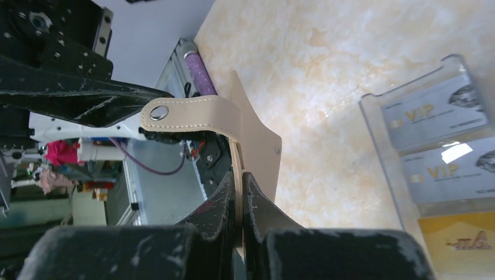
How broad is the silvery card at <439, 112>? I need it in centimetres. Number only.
5.6
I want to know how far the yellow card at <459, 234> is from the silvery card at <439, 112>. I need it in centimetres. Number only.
12.4
